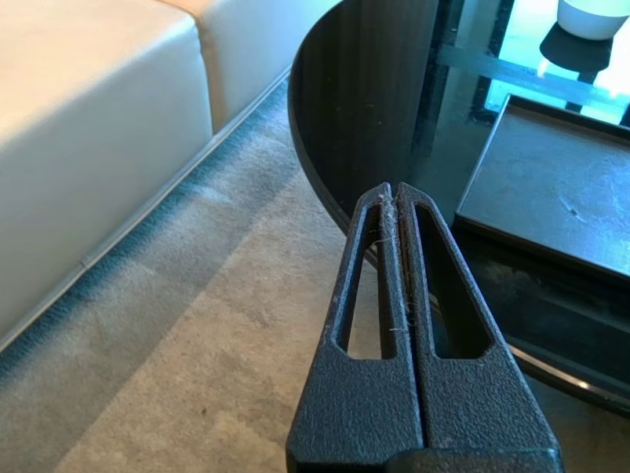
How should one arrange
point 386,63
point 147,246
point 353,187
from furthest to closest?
point 147,246 > point 386,63 > point 353,187

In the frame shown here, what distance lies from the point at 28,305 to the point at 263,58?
27.05 inches

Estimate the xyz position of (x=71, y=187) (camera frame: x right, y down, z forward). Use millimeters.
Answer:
(-352, -70, 764)

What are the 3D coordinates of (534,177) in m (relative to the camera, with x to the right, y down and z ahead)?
(0.245, -0.065, 0.557)

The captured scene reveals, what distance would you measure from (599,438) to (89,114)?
927 mm

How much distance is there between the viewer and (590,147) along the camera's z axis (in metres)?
0.594

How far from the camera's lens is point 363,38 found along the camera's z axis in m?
0.772

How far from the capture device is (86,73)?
734 mm

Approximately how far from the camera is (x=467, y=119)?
0.640m

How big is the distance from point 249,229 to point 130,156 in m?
0.317

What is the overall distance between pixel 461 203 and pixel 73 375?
2.342 feet

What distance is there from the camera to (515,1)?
0.874 metres

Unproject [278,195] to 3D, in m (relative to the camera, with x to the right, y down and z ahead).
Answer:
(-0.083, -0.092, 1.176)

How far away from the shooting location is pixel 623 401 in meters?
0.390

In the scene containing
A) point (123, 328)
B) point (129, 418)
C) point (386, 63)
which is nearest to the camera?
point (386, 63)

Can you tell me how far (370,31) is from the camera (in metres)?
0.784

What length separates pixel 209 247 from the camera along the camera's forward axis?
107.6 centimetres

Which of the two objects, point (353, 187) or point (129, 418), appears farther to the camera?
point (129, 418)

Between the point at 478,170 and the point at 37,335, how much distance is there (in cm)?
80.8

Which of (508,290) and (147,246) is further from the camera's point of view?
(147,246)

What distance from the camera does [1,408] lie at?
845mm

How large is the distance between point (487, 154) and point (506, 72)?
21.1 centimetres

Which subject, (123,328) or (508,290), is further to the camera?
(123,328)
